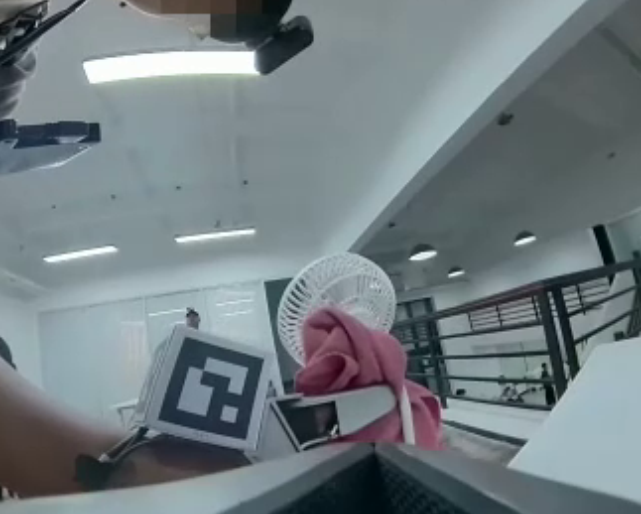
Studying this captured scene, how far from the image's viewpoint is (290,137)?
3963 millimetres

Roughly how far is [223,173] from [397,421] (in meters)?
4.781

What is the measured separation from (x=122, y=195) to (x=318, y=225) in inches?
131.38

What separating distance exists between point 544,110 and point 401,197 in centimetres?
267.4

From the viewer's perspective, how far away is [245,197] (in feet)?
17.219

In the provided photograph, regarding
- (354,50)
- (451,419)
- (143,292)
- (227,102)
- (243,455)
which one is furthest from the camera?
(143,292)

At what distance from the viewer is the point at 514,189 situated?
520.2 cm

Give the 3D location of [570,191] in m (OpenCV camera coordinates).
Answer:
(4.947, -1.466, 4.741)

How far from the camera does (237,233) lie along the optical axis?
4.658 meters

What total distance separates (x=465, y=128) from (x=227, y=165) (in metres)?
3.471

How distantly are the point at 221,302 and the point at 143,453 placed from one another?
18.188 feet

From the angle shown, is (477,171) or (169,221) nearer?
(477,171)

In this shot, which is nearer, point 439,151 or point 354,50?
point 439,151

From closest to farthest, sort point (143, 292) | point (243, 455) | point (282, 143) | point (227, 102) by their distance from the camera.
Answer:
point (243, 455) → point (227, 102) → point (282, 143) → point (143, 292)

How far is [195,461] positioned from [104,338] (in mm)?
6154

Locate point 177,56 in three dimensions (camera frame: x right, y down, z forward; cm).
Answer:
(-94.1, -128.0, 170.9)

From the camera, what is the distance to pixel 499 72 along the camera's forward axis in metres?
1.421

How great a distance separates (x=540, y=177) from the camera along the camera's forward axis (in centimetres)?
475.9

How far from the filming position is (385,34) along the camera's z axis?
2434mm

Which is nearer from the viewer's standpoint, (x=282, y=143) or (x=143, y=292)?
(x=282, y=143)

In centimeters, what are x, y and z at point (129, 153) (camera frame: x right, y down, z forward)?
(-254.9, -138.9, 370.2)

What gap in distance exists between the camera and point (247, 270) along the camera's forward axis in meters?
5.583

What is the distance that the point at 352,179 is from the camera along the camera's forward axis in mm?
3770
